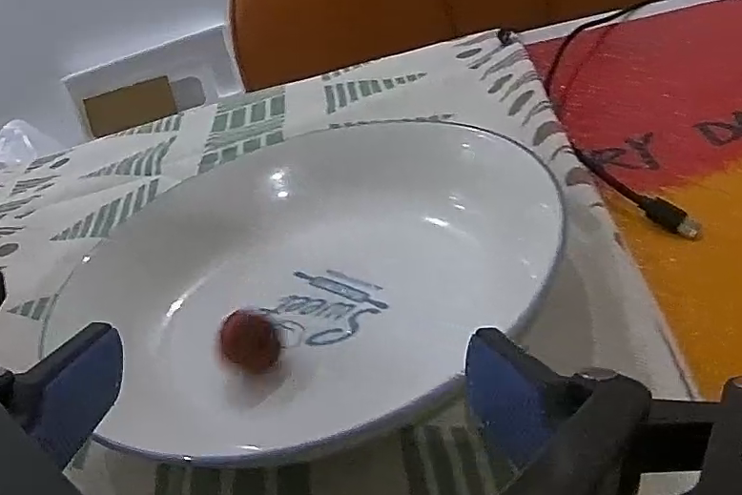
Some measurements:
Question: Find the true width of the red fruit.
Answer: 2.3 cm

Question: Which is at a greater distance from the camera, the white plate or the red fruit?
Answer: The white plate

